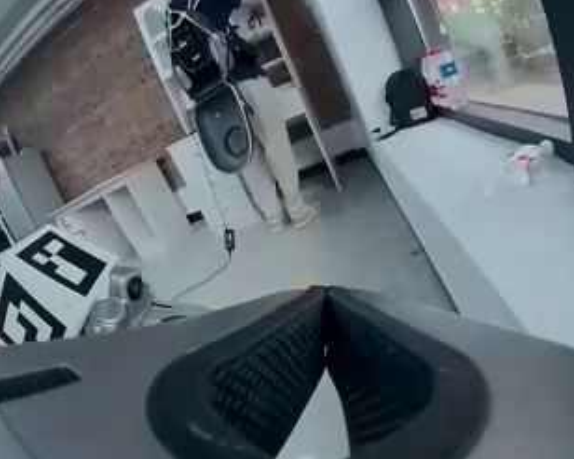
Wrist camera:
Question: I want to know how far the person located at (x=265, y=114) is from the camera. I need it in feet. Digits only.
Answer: 4.8

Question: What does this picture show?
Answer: A tilted view past a gripper's dark textured fingers shows a room where a person in light trousers stands by white shelving, with a white ledge under a window on the right.

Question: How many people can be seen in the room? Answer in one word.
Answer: One

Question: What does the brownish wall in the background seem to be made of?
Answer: It seems to be made of brick.

